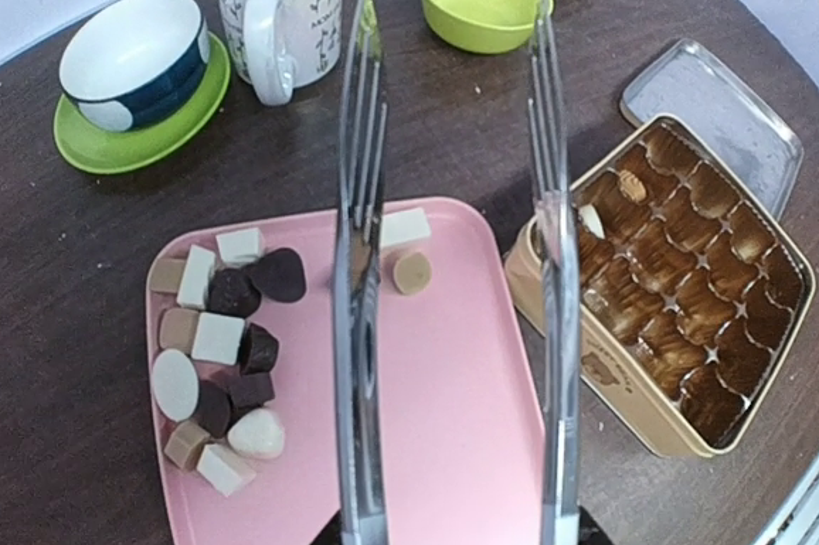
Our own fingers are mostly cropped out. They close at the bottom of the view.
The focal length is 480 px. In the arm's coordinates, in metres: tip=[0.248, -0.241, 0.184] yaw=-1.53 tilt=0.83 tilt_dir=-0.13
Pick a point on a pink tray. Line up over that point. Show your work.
Pink tray: pixel (461, 416)
Spot straight below the gripper: (403, 491)
Offset right in the picture ≈ 0.033 m
Offset up in the picture ≈ 0.044 m
Picture right, in the arm's axes = (cos(yaw), sin(yaw)) = (cos(-1.53), sin(-1.53)) = (0.041, -0.999)
Picture up, in the arm's axes = (-sin(yaw), cos(yaw)) = (0.999, 0.041)
Move = offset right × picture right + offset up × picture up = 0.033 × (0.041, -0.999) + 0.044 × (0.999, 0.041) = (0.045, -0.031) m
Target = tip + move = (0.248, -0.241) + (0.045, -0.031) = (0.293, -0.272) m
Length of the move = √(0.045² + (-0.031)²) = 0.055 m
Lined up before the move (within 0.02 m)? 0.055 ≥ 0.02, so no
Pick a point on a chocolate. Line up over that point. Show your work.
Chocolate: pixel (278, 275)
Spot straight below the gripper: (403, 491)
Offset right in the picture ≈ -0.078 m
Offset up in the picture ≈ 0.115 m
Picture right, in the arm's axes = (cos(yaw), sin(yaw)) = (cos(-1.53), sin(-1.53)) = (0.041, -0.999)
Picture up, in the arm's axes = (-sin(yaw), cos(yaw)) = (0.999, 0.041)
Move = offset right × picture right + offset up × picture up = -0.078 × (0.041, -0.999) + 0.115 × (0.999, 0.041) = (0.112, 0.083) m
Target = tip + move = (0.248, -0.241) + (0.112, 0.083) = (0.360, -0.158) m
Length of the move = √(0.112² + 0.083²) = 0.139 m
Lined up before the move (within 0.02 m)? 0.139 ≥ 0.02, so no
